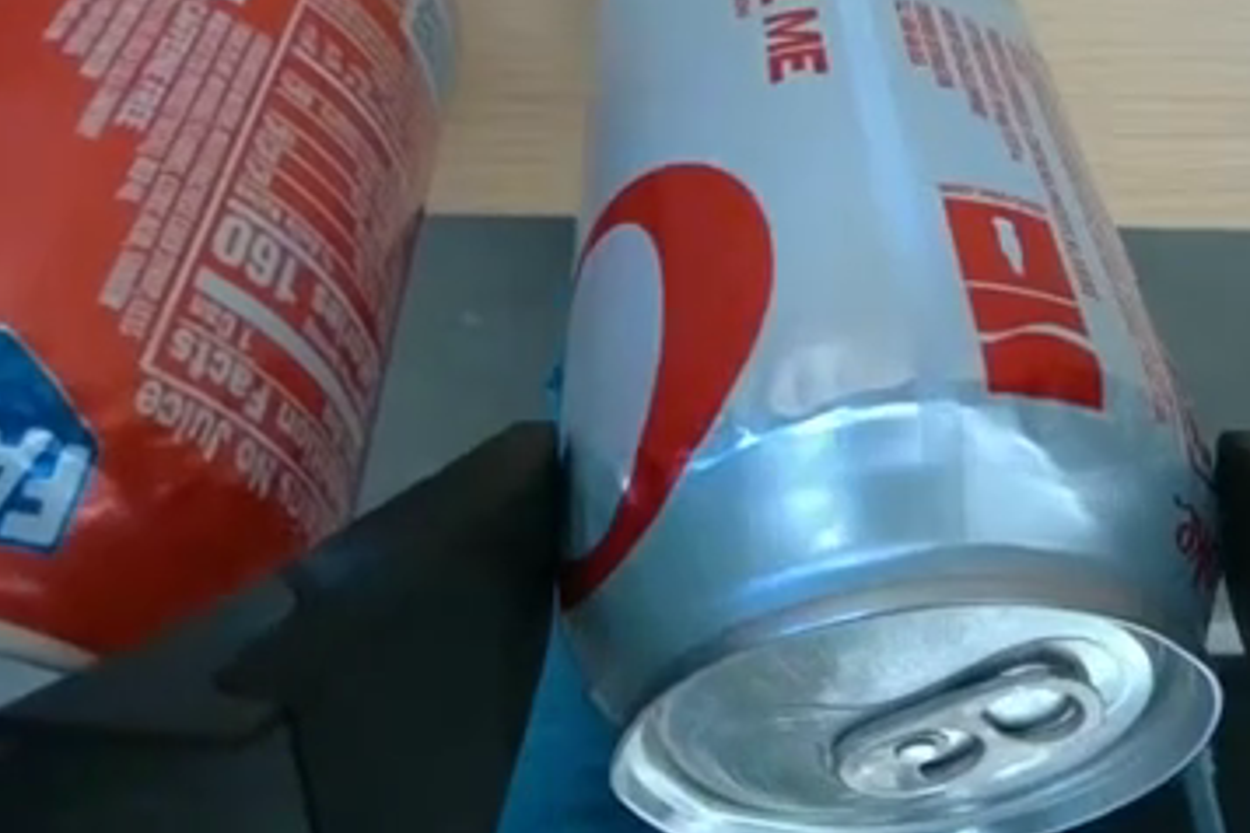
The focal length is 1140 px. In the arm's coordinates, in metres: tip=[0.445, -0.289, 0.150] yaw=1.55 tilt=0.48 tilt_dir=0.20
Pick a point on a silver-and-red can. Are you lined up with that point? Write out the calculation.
Silver-and-red can: pixel (891, 582)
Spot straight below the gripper: (892, 473)
Error right in the picture ≈ -0.004 m
Error up in the picture ≈ 0.014 m (measured parallel to the ground, though from here the point appears below the landing spot)
Picture right, in the arm's axes = (cos(yaw), sin(yaw)) = (cos(1.55), sin(1.55)) = (0.021, 1.000)
Picture up, in the arm's axes = (-sin(yaw), cos(yaw)) = (-1.000, 0.021)
Move = error right * picture right + error up * picture up = -0.004 * (0.021, 1.000) + 0.014 * (-1.000, 0.021) = (-0.014, -0.004) m
New position = tip + move = (0.445, -0.289) + (-0.014, -0.004) = (0.431, -0.293) m
Length of the move = sqrt((-0.014)^2 + (-0.004)^2) = 0.015 m
Lined up (within 0.02 m)? 0.015 < 0.02, so yes
